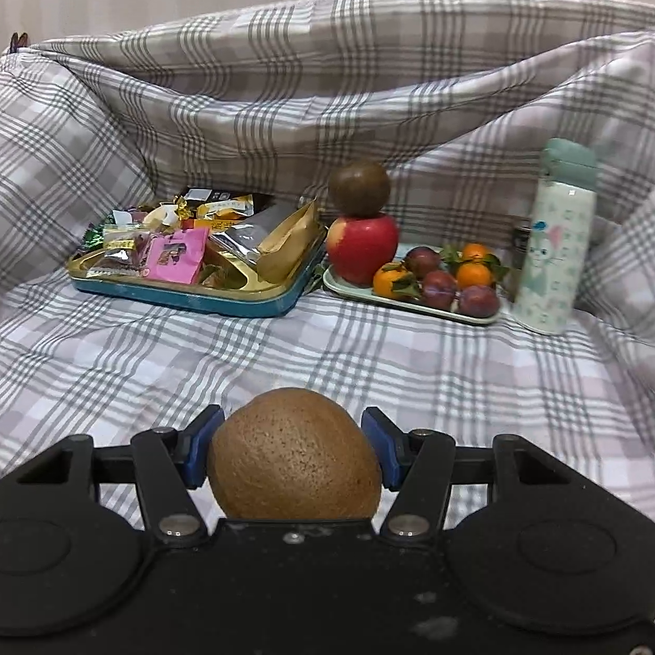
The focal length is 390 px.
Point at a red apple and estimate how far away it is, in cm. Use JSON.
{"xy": [363, 250], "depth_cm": 38.3}
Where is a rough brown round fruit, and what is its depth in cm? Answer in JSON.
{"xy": [294, 456], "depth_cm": 9.5}
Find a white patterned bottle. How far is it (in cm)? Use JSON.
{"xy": [554, 247], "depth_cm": 30.6}
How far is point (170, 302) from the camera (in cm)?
39.4
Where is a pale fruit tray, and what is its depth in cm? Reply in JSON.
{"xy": [397, 301], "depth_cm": 37.1}
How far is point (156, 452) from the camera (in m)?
0.083
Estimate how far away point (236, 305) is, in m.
0.364
